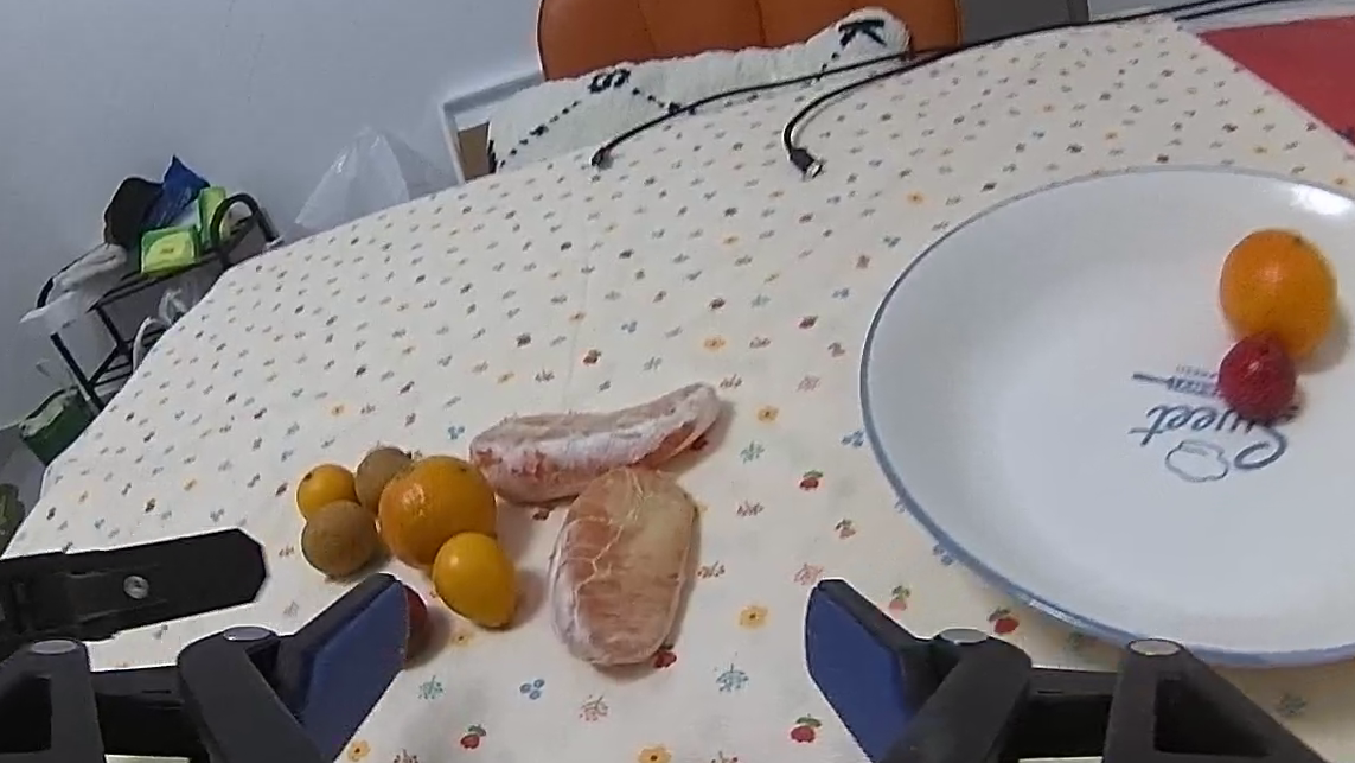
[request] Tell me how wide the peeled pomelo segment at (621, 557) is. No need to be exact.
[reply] 4 cm
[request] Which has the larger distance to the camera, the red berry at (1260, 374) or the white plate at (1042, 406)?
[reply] the white plate
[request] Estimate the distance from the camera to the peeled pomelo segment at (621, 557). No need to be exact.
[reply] 24 cm
